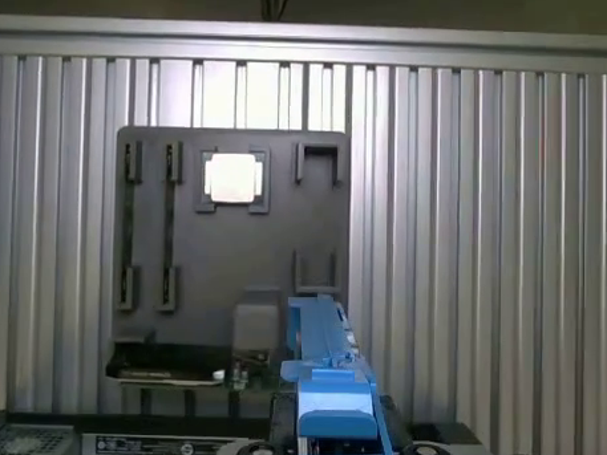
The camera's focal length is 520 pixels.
Operator: Estimate how far from the lens the blue bracket near x=330, y=401 is.
Robot: Roughly 4.4 inches.
Operator: How far would I have to move to get from pixel x=45, y=8 to the blue bracket near x=330, y=401 in a straight line?
Robot: Roughly 56.6 inches in a straight line.
Operator: When you look at this photo, can you tell me which of the two, pixel x=31, y=53 or pixel x=45, y=8, is positioned farther away from the camera that took it?
Robot: Probably pixel x=45, y=8.
Operator: What's the depth of pixel x=456, y=97 in this frame?
Robot: The camera is 19.1 inches from pixel x=456, y=97.
Operator: What's the camera depth reading for pixel x=141, y=449?
Robot: About 17.6 inches.
Operator: Depth of pixel x=12, y=374 from the viewer?
Robot: Close to 18.0 inches.
Operator: Length of the straight line joining pixel x=31, y=53 and pixel x=1, y=443?
Robot: I get 13.0 inches.
